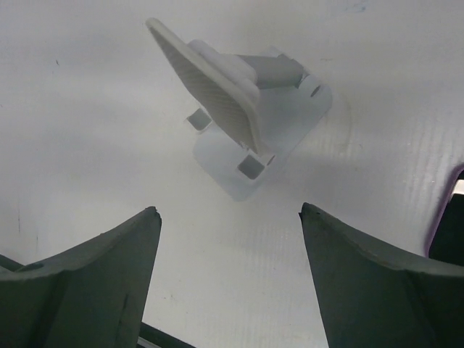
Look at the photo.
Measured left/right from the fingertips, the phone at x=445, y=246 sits 13 cm to the right.
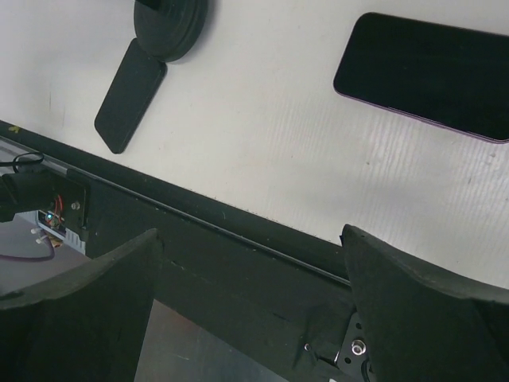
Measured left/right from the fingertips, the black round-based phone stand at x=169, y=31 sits 9 cm to the left.
